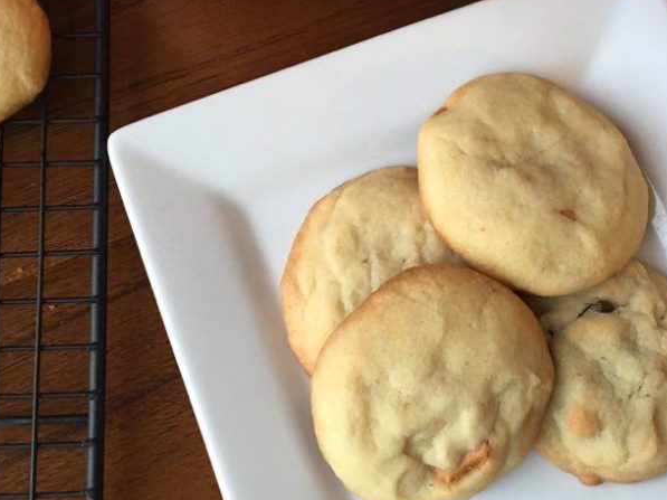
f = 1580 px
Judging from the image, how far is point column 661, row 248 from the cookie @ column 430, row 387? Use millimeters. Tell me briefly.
99 millimetres
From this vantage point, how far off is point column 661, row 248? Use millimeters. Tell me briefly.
Close to 490 millimetres.
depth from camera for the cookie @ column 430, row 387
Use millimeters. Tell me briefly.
440 millimetres, roughly.
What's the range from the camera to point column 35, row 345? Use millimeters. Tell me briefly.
Looks like 487 millimetres.
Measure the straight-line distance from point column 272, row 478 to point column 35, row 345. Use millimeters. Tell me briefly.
Best guess: 85 millimetres.
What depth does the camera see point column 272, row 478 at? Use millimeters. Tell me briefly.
Its depth is about 467 millimetres.
